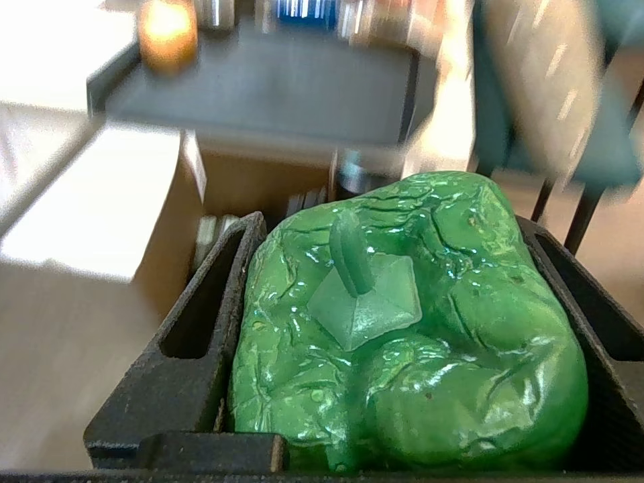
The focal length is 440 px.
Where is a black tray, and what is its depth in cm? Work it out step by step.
Location: (284, 84)
Edge pixels: (104, 67), (433, 93)
Apparent span = √((433 - 104)² + (93 - 67)²) = 330 px
True span ≈ 42.1 cm
Distance = focal length · true span / apparent span = 440 · 42.1 / 330 = 56.1 cm
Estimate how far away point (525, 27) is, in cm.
69.3
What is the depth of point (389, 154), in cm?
48.3
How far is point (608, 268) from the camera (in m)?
1.392
